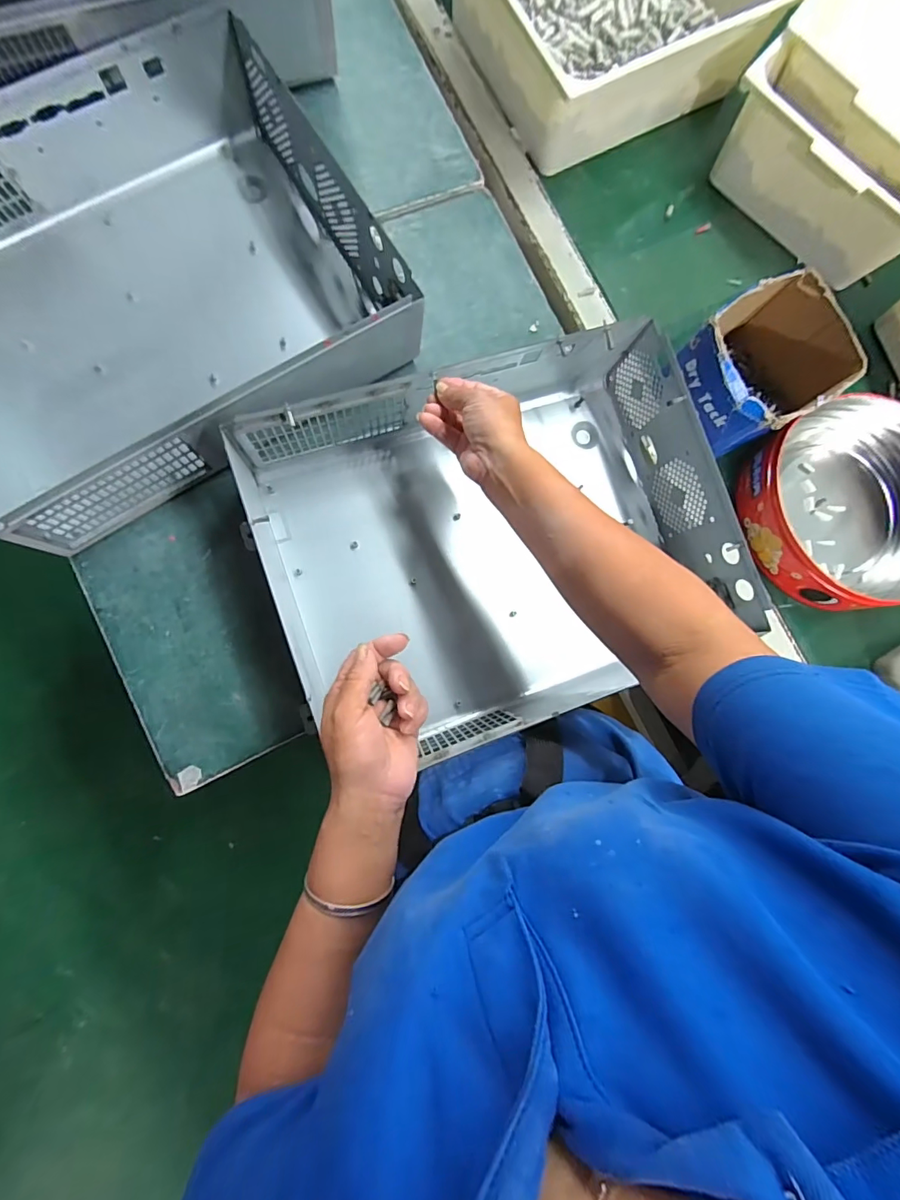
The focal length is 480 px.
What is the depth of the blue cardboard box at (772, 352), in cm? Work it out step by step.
Endpoints: (691, 400), (843, 313)
Real size ≈ 19.6 cm
Apparent size = √((843 − 691)² + (400 − 313)²) = 175 px
Depth = focal length × real size / apparent size = 480 × 19.6 / 175 = 53.8 cm
